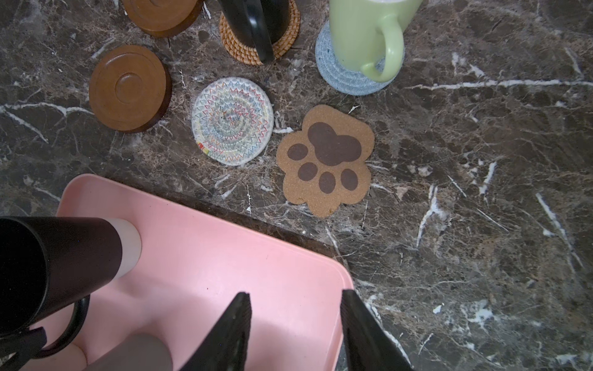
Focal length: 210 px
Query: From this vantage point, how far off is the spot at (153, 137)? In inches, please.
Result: 11 inches.
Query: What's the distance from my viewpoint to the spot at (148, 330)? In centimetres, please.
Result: 26 centimetres.
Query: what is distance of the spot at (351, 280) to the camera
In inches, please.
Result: 9 inches.
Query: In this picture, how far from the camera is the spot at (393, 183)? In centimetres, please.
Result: 25 centimetres.
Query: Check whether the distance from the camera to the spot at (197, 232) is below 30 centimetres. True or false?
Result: True.
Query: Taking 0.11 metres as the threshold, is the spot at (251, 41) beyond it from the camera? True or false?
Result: True.
